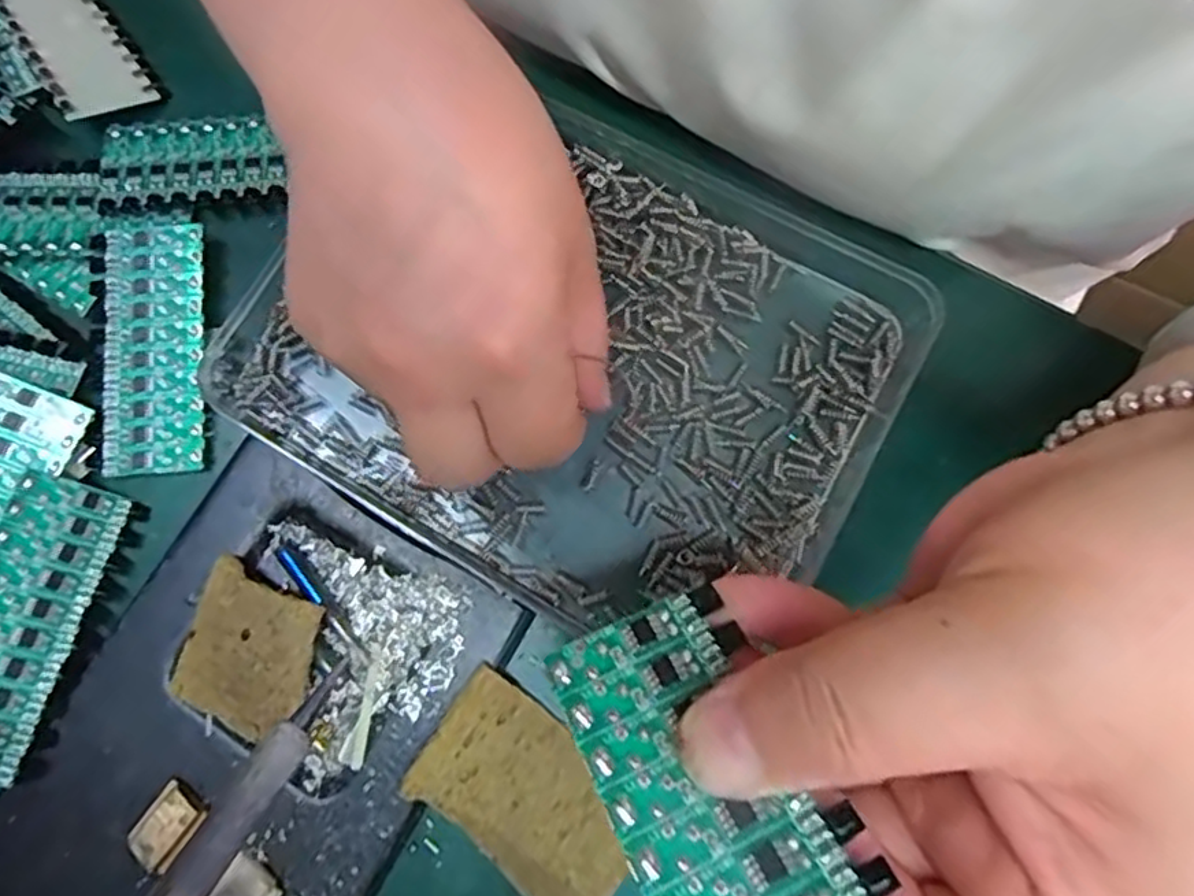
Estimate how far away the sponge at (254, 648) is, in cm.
21.0
